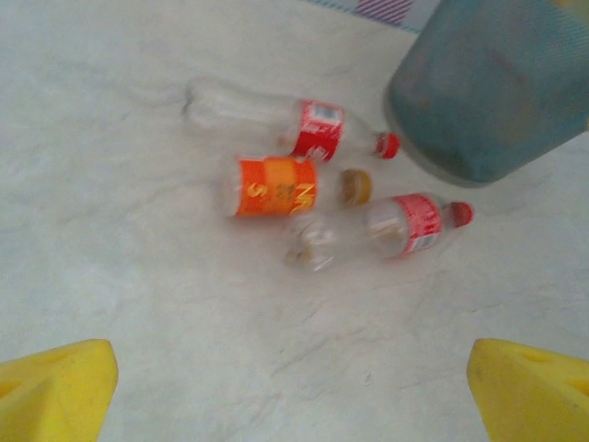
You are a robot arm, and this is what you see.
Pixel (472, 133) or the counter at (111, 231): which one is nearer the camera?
The counter at (111, 231)
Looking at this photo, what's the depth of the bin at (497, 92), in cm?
~35.8 cm
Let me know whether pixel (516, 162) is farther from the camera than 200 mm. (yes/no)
Yes
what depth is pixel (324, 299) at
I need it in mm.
~359 mm
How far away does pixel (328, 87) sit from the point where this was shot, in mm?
~488 mm
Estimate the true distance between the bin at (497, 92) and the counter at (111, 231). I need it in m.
~0.395 m
